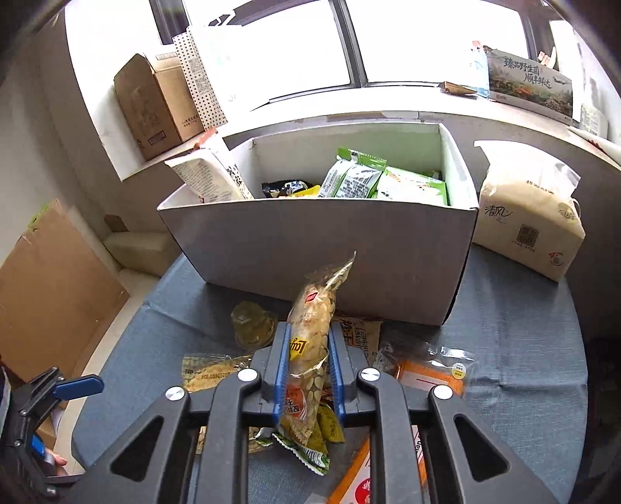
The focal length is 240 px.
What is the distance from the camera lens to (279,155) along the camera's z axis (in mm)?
340

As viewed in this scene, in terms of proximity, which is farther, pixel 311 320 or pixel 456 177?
pixel 456 177

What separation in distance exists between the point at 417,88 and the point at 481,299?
66.5cm

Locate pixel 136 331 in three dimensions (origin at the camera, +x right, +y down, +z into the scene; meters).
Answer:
(-0.241, 0.090, 0.268)

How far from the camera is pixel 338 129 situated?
11.01 inches

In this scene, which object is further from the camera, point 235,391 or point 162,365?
point 162,365

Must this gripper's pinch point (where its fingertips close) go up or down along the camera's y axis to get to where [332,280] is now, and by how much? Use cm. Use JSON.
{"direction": "up", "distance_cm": 3.0}

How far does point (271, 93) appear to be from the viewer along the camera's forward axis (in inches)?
31.64

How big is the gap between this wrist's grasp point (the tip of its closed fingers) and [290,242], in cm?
7.2

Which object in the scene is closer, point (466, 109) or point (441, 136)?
point (441, 136)

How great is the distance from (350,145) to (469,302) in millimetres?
243

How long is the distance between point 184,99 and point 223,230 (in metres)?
0.710

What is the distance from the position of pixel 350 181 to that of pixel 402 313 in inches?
5.03

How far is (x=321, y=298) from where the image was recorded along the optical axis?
0.391ft

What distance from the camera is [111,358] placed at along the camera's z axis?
0.243 m

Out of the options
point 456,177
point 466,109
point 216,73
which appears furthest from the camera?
point 216,73

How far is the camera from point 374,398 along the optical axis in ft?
0.222

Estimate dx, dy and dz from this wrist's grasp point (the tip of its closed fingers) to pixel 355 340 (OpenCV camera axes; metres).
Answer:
(0.038, 0.021, 0.053)

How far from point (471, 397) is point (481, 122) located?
0.339 meters

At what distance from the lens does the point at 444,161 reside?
0.720ft

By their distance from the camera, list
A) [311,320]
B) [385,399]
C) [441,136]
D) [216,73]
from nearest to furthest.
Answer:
[385,399], [311,320], [441,136], [216,73]

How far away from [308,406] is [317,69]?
1.006 metres

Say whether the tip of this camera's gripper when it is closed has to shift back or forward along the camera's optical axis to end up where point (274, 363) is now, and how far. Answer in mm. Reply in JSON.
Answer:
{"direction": "back", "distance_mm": 45}

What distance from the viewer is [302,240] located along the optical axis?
0.550 ft

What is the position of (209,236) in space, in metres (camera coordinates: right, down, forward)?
(-0.092, -0.030, 0.211)

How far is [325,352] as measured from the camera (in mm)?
108

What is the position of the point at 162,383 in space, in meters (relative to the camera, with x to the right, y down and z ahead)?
(-0.157, 0.126, 0.204)
